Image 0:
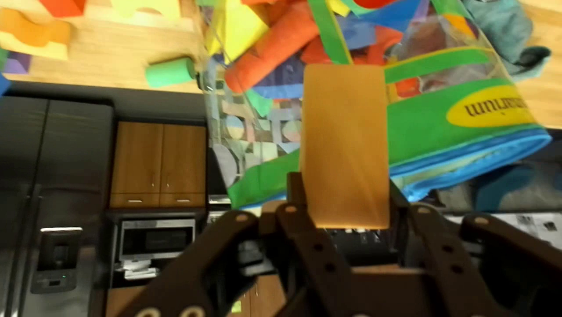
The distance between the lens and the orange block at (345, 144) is 5.8in.
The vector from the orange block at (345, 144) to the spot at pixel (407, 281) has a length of 2.7in.
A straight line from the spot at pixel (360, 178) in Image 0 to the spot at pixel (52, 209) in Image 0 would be 97.0in long.
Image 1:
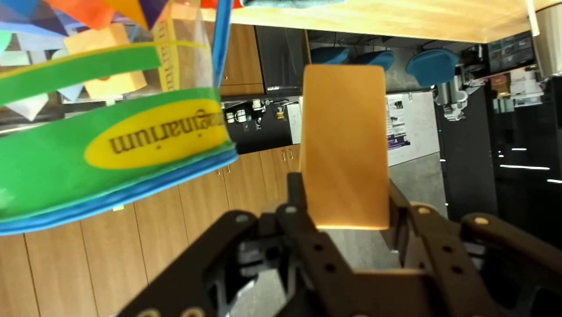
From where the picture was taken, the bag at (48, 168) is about 6.0in away.
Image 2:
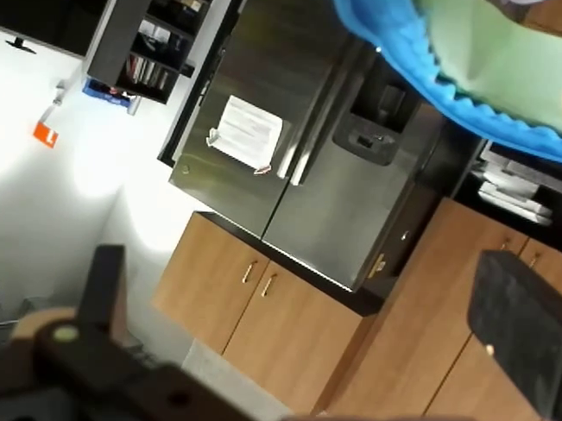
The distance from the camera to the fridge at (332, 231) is 97.7in.
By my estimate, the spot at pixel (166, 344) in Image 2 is 171.2in from the camera.
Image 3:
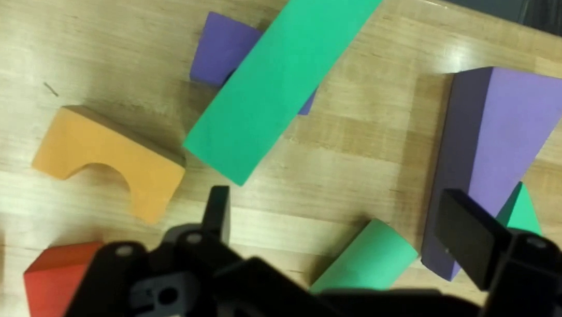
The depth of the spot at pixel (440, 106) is 11.6in.
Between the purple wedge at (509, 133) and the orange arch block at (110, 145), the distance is 10.1in.
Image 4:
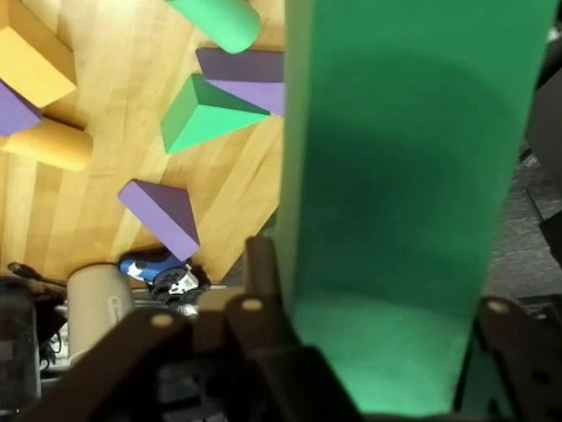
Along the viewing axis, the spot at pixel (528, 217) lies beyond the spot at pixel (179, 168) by 120.2in.
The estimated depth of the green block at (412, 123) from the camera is 4.2in.
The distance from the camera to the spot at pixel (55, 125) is 19.9in.
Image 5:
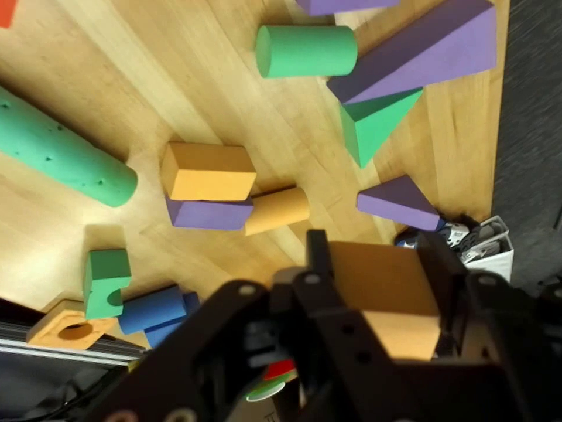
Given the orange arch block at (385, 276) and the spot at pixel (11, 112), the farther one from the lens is the spot at pixel (11, 112).
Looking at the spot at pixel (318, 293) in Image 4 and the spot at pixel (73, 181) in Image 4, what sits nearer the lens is the spot at pixel (318, 293) in Image 4.
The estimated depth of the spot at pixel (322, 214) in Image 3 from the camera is 11.2in.
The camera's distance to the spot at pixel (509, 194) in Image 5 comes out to 125.4in.
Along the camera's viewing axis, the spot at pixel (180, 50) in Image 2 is 168.2in out.
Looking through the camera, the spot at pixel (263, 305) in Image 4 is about 5.0in away.
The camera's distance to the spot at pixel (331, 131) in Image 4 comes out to 4.2in.
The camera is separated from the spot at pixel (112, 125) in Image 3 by 8.9in.
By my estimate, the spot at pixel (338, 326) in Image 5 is 3.8in from the camera.
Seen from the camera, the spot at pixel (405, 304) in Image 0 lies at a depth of 3.3in.
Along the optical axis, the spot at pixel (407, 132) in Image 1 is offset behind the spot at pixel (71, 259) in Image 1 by 113.9in.
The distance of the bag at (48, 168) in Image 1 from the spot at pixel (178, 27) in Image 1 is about 3.8in.
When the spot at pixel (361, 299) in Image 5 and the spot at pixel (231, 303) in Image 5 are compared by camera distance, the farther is the spot at pixel (361, 299) in Image 5.
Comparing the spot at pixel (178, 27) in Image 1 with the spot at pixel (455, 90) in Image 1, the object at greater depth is the spot at pixel (455, 90) in Image 1.
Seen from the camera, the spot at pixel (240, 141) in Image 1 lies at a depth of 125.1in.
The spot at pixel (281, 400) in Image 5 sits 57.3in from the camera.
